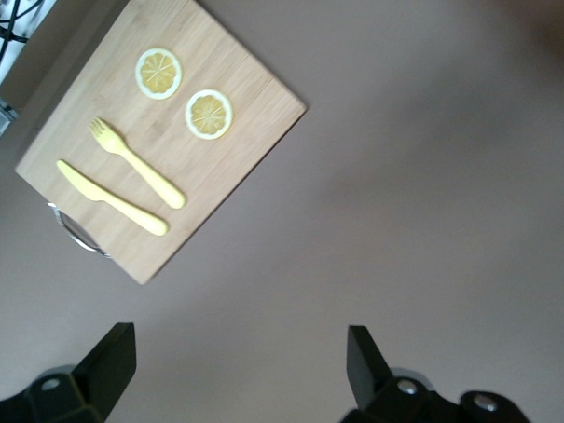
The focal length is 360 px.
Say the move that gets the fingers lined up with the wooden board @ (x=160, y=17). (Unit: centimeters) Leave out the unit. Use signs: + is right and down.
(-11.3, -24.6)
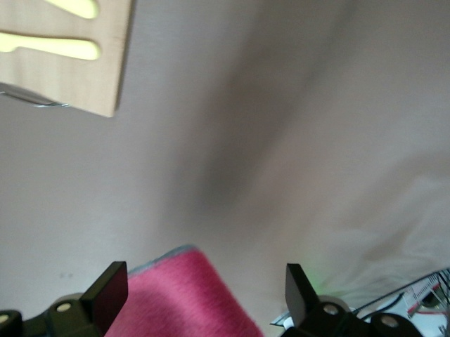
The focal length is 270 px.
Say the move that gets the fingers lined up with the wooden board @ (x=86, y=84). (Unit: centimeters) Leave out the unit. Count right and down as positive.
(-17.4, -15.0)
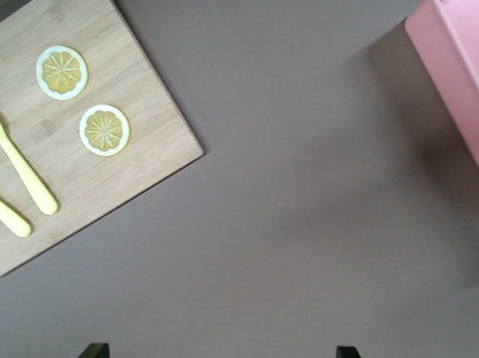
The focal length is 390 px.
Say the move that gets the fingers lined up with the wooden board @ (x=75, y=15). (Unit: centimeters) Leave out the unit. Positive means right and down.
(-18.3, -24.9)
